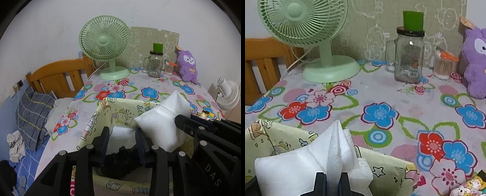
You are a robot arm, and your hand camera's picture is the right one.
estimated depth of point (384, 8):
0.524 m.
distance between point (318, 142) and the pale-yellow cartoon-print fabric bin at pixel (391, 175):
0.078 m.
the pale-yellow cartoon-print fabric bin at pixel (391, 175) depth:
0.160 m.
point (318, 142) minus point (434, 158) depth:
-0.142 m.
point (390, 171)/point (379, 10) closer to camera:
Point (390, 171).
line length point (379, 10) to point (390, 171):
0.508 m.
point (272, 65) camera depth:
0.684 m.
